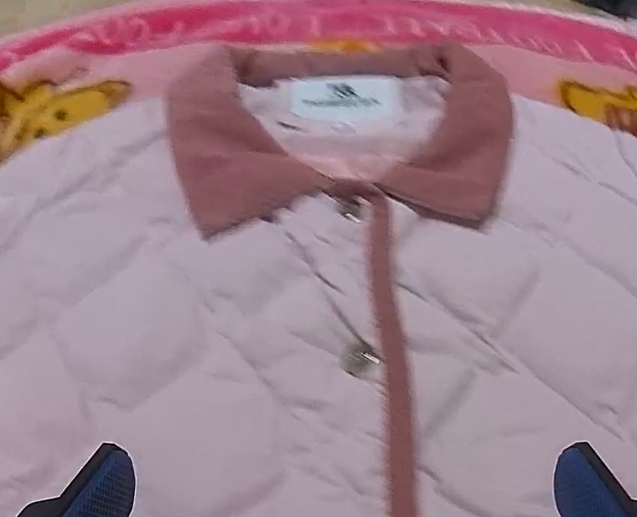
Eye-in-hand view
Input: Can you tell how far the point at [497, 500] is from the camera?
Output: 7.1 inches
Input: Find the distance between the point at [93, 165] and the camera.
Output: 12.5 inches
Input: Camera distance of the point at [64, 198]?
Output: 11.9 inches
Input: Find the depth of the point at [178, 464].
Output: 7.8 inches
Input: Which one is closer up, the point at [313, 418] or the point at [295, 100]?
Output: the point at [313, 418]
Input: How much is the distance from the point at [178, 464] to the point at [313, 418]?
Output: 2.4 inches
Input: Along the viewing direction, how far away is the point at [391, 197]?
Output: 11.5 inches
